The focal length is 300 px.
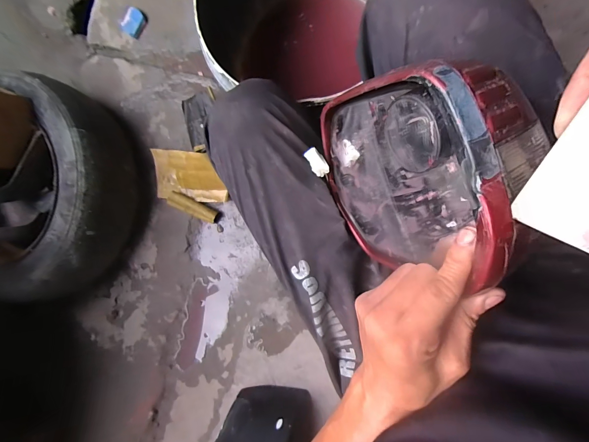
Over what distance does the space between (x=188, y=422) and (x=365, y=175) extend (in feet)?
3.030

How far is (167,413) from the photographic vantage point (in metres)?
0.859

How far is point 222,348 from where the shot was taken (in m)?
0.829

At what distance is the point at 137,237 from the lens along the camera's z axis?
0.860 m

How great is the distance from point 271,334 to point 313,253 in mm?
537

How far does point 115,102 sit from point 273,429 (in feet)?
3.176

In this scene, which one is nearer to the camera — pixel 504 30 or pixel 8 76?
pixel 504 30

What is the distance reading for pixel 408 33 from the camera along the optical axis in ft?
0.924

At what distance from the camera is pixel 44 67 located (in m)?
1.032

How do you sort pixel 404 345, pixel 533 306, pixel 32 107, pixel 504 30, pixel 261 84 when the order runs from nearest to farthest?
pixel 404 345, pixel 533 306, pixel 504 30, pixel 261 84, pixel 32 107

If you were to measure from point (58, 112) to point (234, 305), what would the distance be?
620 mm

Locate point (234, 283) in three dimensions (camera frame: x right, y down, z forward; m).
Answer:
(-0.164, 0.170, 0.820)

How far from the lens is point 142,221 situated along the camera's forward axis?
860mm

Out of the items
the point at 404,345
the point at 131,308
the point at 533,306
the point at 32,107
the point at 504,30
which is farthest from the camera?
the point at 131,308

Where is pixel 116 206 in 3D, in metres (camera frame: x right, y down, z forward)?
(-0.460, -0.036, 0.790)

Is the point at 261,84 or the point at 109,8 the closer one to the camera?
the point at 261,84

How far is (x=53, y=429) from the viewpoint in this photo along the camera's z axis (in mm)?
1004

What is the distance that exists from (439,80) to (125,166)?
84.0 cm

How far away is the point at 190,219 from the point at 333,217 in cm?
59.2

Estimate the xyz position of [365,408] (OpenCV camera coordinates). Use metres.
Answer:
(0.061, 0.162, 0.254)

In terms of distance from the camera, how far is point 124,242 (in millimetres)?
855

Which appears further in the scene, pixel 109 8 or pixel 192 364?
pixel 109 8

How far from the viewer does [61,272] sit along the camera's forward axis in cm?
79.6
